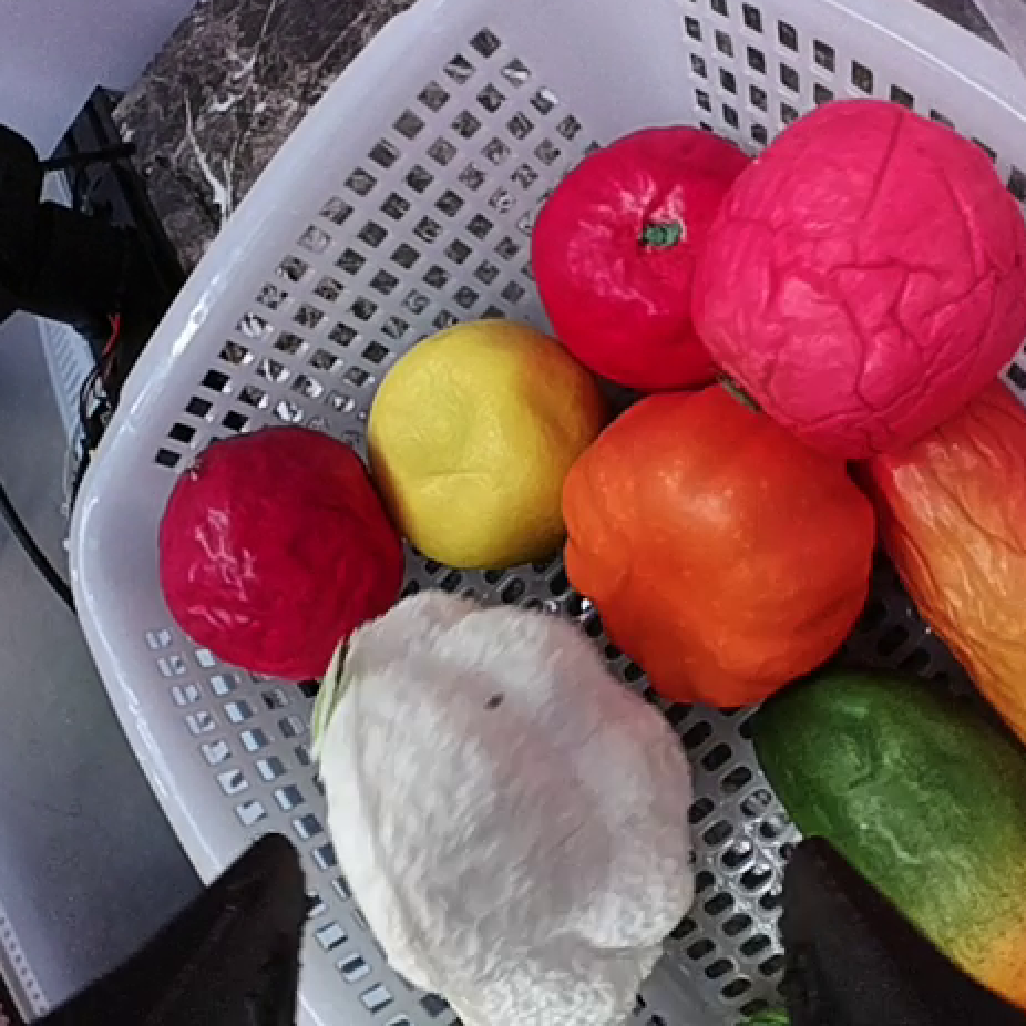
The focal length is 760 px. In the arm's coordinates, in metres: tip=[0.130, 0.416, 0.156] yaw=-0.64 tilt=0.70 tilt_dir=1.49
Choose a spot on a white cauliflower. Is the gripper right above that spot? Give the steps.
White cauliflower: at (510, 792)
Where the gripper would land: (658, 788)
Offset right in the image ≈ -0.020 m
Offset up in the image ≈ 0.004 m
Image right, in the arm's axes = (cos(yaw), sin(yaw)) = (cos(-0.64), sin(-0.64)) = (0.802, -0.597)
Image up, in the arm's axes = (-sin(yaw), cos(yaw)) = (0.597, 0.802)
Move = offset right · image right + offset up · image up = -0.020 · (0.802, -0.597) + 0.004 · (0.597, 0.802) = (-0.014, 0.015) m
Target = tip + move = (0.130, 0.416) + (-0.014, 0.015) = (0.116, 0.431) m
Length of the move = √((-0.014)² + 0.015²) = 0.021 m
Lined up (within 0.02 m)? 0.021 ≥ 0.02, so no
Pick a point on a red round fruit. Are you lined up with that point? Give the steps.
Red round fruit: at (280, 544)
Where the gripper would land: (658, 788)
Offset right in the image ≈ -0.096 m
Offset up in the image ≈ 0.052 m
Image right, in the arm's axes = (cos(yaw), sin(yaw)) = (cos(-0.64), sin(-0.64)) = (0.802, -0.597)
Image up, in the arm's axes = (-sin(yaw), cos(yaw)) = (0.597, 0.802)
Move = offset right · image right + offset up · image up = -0.096 · (0.802, -0.597) + 0.052 · (0.597, 0.802) = (-0.046, 0.099) m
Target = tip + move = (0.130, 0.416) + (-0.046, 0.099) = (0.084, 0.515) m
Length of the move = √((-0.046)² + 0.099²) = 0.109 m
Lined up (within 0.02 m)? 0.109 ≥ 0.02, so no
